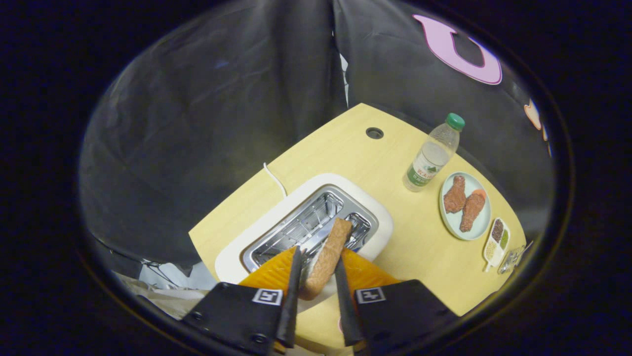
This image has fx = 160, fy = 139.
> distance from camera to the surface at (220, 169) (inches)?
About 20.0in.
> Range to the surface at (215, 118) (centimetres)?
About 37.5cm.
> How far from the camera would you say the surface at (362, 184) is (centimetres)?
About 37.7cm.
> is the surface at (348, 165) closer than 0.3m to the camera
No.
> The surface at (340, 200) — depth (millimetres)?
About 180mm.
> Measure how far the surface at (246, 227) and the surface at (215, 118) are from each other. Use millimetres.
About 375mm.
